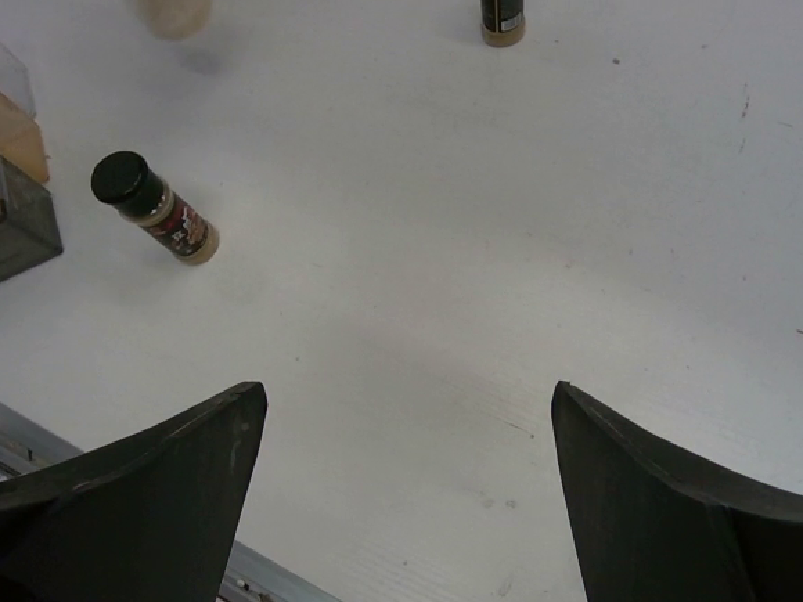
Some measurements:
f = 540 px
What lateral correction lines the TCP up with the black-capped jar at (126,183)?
Left 19.7 cm
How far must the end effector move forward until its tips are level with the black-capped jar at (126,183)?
Approximately 22.3 cm
